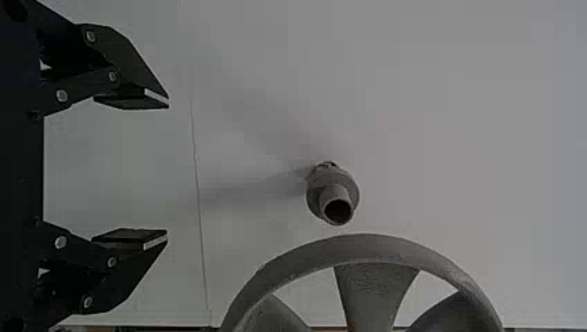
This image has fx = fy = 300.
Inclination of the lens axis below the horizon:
73 degrees
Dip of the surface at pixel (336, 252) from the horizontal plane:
83 degrees
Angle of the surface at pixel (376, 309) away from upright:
79 degrees
